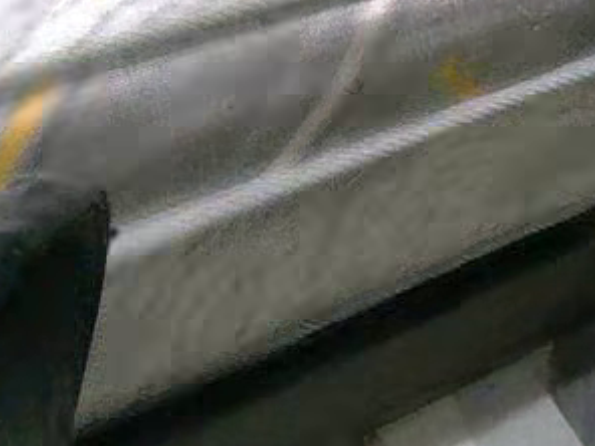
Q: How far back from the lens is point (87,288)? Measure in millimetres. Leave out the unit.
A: 96
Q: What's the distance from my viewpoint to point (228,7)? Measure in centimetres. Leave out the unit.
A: 30.4
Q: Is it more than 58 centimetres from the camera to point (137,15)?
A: No
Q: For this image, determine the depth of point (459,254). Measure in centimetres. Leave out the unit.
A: 47.2
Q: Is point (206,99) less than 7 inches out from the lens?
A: No
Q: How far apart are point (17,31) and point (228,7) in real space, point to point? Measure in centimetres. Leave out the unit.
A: 7.7
